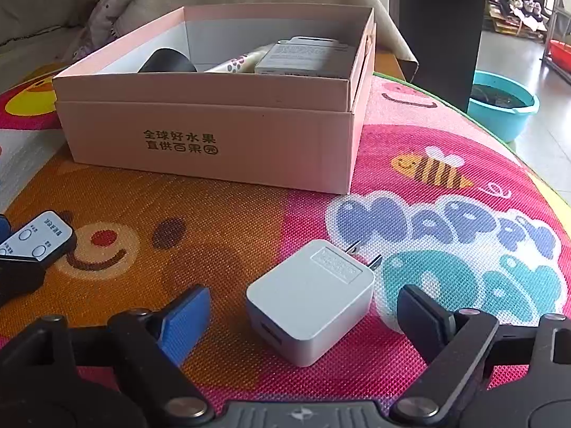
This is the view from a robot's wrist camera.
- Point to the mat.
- <480, 180>
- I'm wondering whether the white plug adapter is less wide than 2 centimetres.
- No.
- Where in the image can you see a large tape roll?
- No large tape roll in this image.
